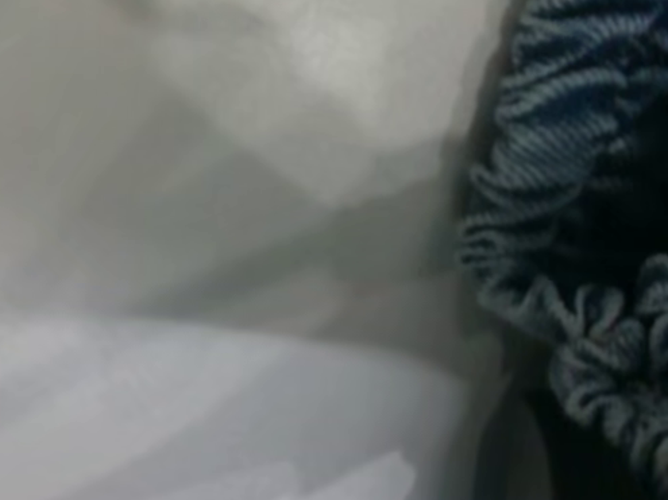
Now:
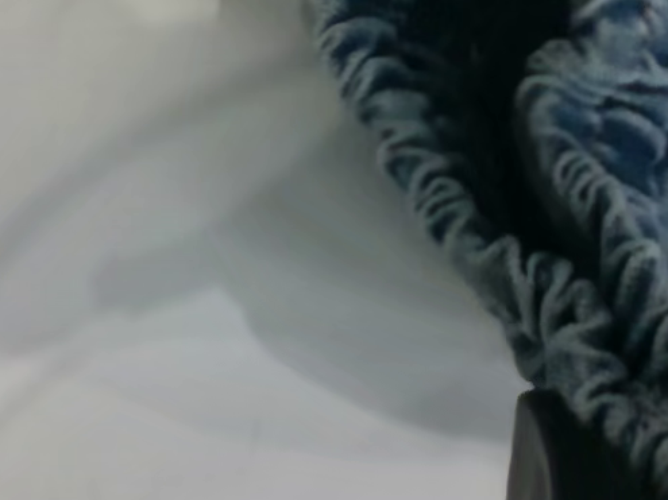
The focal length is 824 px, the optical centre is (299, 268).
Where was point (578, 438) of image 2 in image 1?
on the gripper
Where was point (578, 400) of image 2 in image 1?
moved
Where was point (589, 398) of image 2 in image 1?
moved
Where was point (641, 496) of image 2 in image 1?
on the gripper
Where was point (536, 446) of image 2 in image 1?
on the gripper
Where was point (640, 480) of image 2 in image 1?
on the gripper
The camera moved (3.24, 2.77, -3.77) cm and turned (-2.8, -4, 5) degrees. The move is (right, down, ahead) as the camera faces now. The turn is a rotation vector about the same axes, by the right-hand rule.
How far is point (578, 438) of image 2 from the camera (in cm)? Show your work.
Match in image 1: it moves with the camera, so can't triangulate
Estimated depth ≈ 11.2 cm
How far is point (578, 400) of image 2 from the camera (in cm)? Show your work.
Match in image 1: it moved, so can't triangulate
Estimated depth ≈ 11.7 cm
